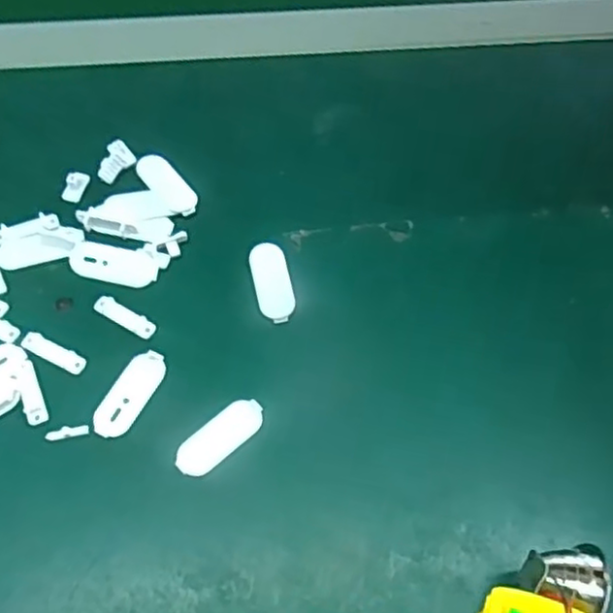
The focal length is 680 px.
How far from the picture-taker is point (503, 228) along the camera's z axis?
408mm

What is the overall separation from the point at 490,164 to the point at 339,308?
5.46 inches

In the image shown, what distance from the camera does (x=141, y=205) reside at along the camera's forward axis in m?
0.41

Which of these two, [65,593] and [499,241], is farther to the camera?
[499,241]

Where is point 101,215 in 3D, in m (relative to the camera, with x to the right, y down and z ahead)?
(-0.119, -0.052, 0.406)

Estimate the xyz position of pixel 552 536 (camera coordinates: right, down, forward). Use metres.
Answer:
(0.122, 0.114, 0.331)

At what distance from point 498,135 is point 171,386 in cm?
25.8

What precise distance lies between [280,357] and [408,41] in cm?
26.2

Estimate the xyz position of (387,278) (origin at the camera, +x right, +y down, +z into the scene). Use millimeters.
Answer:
(47, -16, 394)

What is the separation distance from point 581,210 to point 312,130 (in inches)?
6.91

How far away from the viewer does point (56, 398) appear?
358 millimetres

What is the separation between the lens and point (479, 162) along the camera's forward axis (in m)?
0.43

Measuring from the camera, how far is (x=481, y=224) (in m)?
0.41

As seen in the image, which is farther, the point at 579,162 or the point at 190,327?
the point at 579,162

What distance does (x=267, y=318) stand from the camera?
38.1 cm

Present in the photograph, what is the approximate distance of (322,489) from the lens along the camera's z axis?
334 mm

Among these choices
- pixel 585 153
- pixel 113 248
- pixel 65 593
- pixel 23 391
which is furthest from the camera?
pixel 585 153

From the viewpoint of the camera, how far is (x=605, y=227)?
1.364 ft

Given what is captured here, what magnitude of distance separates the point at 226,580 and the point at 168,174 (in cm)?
24.1

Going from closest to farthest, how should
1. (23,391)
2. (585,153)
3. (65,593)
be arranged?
1. (65,593)
2. (23,391)
3. (585,153)

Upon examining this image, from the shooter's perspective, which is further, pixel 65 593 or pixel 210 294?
pixel 210 294

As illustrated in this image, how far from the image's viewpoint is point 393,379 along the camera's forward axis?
361 mm

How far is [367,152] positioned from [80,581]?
11.65 inches
